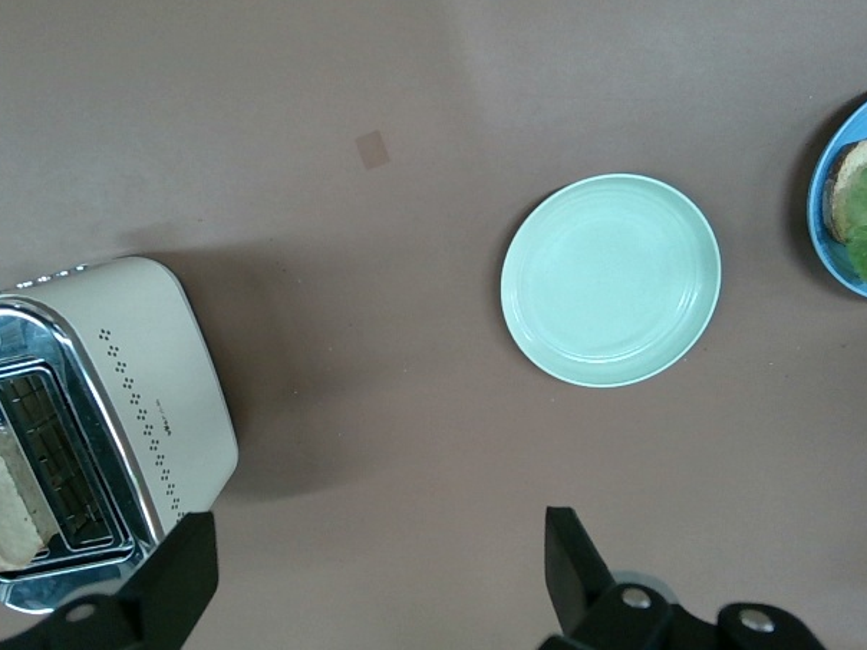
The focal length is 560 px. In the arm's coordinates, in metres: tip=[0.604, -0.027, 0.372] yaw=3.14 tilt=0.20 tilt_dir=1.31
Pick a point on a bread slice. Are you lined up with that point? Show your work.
Bread slice: pixel (5, 521)
Going straight down, the gripper lands at: (427, 265)
Gap right in the image ≈ -0.287 m
Gap up in the image ≈ -0.132 m
Image right, in the arm's axes = (cos(yaw), sin(yaw)) = (cos(3.14), sin(3.14)) = (-1.000, 0.002)
Image up, in the arm's axes = (-sin(yaw), cos(yaw)) = (-0.002, -1.000)
Move = gap right × image right + gap up × image up = -0.287 × (-1.000, 0.002) + (-0.132) × (-0.002, -1.000) = (0.287, 0.131) m
Goal = tip + move = (0.604, -0.027) + (0.287, 0.131) = (0.891, 0.104) m
Distance to move = √(0.287² + 0.131²) = 0.315 m
Lined up (within 0.02 m)? 0.315 ≥ 0.02, so no
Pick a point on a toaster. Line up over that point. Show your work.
Toaster: pixel (85, 363)
Going straight down, the gripper lands at: (427, 265)
Gap right in the image ≈ -0.228 m
Gap up in the image ≈ -0.027 m
Image right, in the arm's axes = (cos(yaw), sin(yaw)) = (cos(3.14), sin(3.14)) = (-1.000, 0.002)
Image up, in the arm's axes = (-sin(yaw), cos(yaw)) = (-0.002, -1.000)
Move = gap right × image right + gap up × image up = -0.228 × (-1.000, 0.002) + (-0.027) × (-0.002, -1.000) = (0.228, 0.027) m
Goal = tip + move = (0.604, -0.027) + (0.228, 0.027) = (0.832, 0.000) m
Distance to move = √(0.228² + 0.027²) = 0.230 m
Lined up already (within 0.02 m)? 0.230 ≥ 0.02, so no
